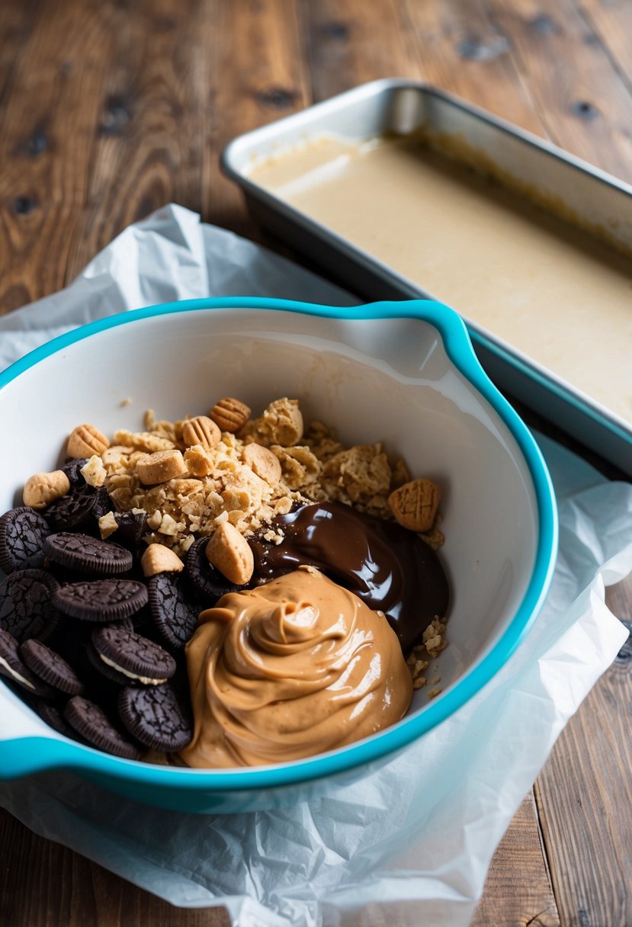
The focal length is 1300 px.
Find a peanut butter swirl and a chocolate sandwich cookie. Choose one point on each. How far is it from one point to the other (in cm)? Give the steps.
Peanut butter swirl: pixel (291, 674), depth ≈ 59.2 cm
Chocolate sandwich cookie: pixel (101, 599), depth ≈ 59.6 cm
Gap in the image plane ≈ 9.3 cm
Depth gap = 59.6 - 59.2 = 0.4 cm
Distance = √(gap in the image plane² + depth gap²) = √(9.3² + 0.4²) = 9.3 cm
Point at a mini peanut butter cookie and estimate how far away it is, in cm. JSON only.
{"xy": [231, 553], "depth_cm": 63.3}
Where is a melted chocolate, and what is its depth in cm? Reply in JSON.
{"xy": [361, 563], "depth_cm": 65.8}
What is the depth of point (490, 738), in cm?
63.1
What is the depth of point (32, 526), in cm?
65.4
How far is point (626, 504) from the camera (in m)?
0.74
